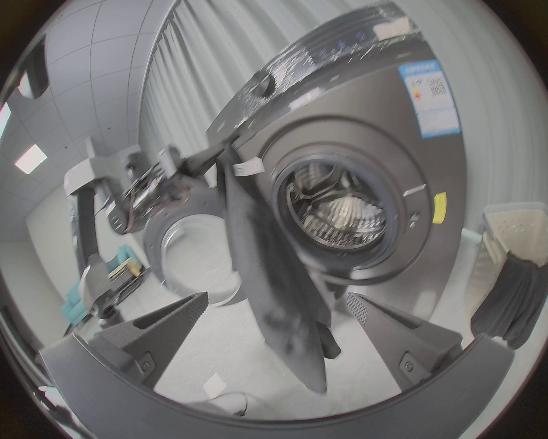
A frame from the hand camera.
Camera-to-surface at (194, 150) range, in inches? 55.7 inches
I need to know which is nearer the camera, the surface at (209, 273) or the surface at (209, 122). the surface at (209, 273)
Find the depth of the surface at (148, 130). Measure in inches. 83.6 inches
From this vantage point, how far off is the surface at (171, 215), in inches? 15.4 inches
